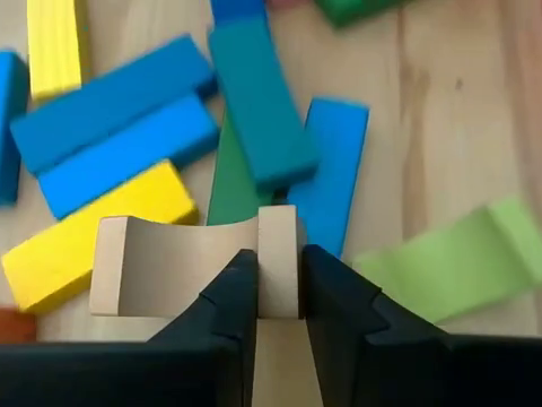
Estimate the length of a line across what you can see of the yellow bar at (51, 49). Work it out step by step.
Physical size ≈ 2.7 cm
Endpoints: (28, 51), (88, 48)
Size in the image = sqrt((88 - 28)^2 + (51 - 48)^2) = 60 px
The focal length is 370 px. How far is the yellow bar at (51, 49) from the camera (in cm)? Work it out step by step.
Depth = focal length * physical size / size in the image = 370 * 2.7 / 60 = 16.7 cm
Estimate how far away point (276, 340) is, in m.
0.136
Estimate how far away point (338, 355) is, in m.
0.072
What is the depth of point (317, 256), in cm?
9.6
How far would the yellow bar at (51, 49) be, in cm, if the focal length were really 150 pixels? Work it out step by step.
Depth = focal length * physical size / size in the image = 150 * 2.7 / 60 = 6.8 cm
